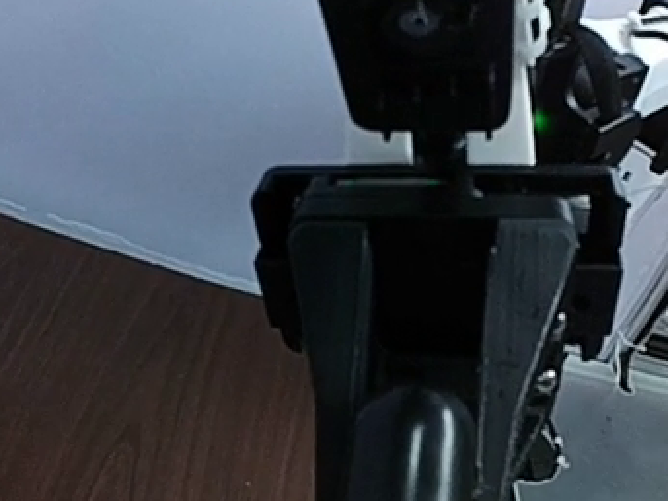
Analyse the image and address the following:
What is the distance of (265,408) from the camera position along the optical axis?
60.8cm

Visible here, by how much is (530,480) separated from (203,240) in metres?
0.458

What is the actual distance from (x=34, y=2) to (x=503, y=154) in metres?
0.652

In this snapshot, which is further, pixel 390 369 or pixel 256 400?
pixel 256 400

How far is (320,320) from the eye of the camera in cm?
14.6

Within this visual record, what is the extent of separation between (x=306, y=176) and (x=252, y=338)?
52.6cm

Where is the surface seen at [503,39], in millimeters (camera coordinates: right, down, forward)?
(32, -39, 115)

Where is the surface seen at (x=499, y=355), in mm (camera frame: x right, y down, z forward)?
(34, 22, 132)

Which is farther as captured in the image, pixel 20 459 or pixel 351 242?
pixel 20 459

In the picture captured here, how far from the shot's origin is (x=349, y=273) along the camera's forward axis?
0.149m

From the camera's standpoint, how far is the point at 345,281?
0.488 ft

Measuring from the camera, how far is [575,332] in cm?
17.9

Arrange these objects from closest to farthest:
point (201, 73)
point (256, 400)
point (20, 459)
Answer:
1. point (20, 459)
2. point (256, 400)
3. point (201, 73)

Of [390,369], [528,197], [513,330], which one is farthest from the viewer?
[390,369]

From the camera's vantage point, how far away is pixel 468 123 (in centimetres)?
14.0

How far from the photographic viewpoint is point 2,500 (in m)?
0.432

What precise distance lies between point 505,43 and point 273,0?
0.571 m

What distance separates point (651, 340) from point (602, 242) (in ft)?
2.934

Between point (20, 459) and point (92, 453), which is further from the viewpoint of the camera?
point (92, 453)

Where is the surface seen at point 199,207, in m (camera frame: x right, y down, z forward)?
(-0.157, -0.049, 0.755)

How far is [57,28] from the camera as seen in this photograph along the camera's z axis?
0.659 metres

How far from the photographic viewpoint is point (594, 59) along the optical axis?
0.796 ft

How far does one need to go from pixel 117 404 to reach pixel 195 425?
72 mm
